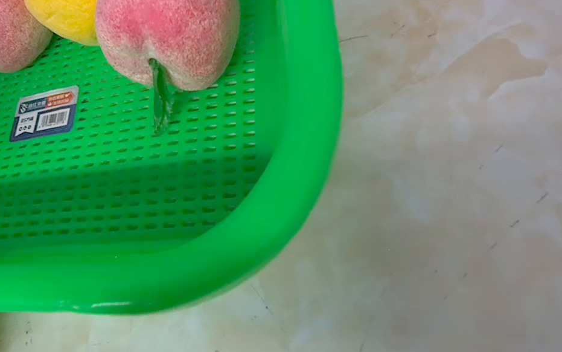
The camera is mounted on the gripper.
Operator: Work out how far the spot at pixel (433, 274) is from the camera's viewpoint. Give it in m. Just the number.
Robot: 0.192
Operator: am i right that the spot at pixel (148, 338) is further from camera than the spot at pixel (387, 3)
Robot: No.
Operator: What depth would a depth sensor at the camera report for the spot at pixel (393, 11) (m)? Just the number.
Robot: 0.245
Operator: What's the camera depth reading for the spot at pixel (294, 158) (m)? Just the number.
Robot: 0.125
